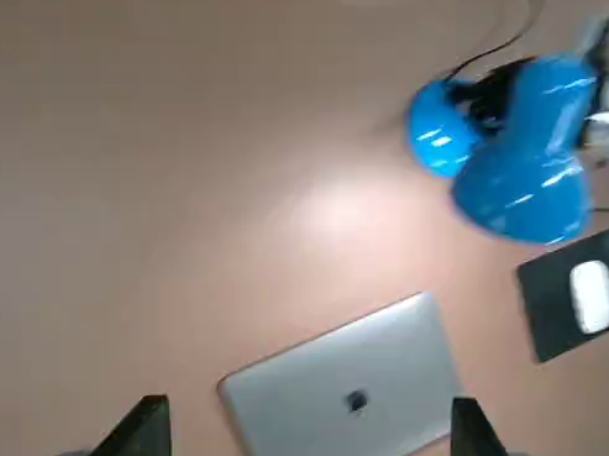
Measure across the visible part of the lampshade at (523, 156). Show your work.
Physical size ≈ 12.6 cm
Edge pixels: (520, 240), (527, 66)
Apparent size = √((527 - 520)² + (240 - 66)²) = 174 px
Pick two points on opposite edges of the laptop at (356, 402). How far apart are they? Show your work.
Physical size ≈ 30.0 cm
Edge pixels: (247, 450), (451, 362)
Apparent size = √((451 - 247)² + (450 - 362)²) = 222 px
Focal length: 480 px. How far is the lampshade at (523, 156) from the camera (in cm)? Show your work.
Distance from the camera = focal length · physical size / apparent size = 480 · 12.6 / 174 = 34.8 cm
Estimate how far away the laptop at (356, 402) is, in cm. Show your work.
Distance from the camera = focal length · physical size / apparent size = 480 · 30.0 / 222 = 64.9 cm
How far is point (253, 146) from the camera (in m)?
0.591
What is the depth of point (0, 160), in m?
0.516
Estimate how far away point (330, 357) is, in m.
0.626
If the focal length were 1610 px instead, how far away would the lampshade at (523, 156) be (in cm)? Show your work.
Distance from the camera = focal length · physical size / apparent size = 1610 · 12.6 / 174 = 116.6 cm
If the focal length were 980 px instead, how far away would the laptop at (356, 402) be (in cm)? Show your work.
Distance from the camera = focal length · physical size / apparent size = 980 · 30.0 / 222 = 132.4 cm
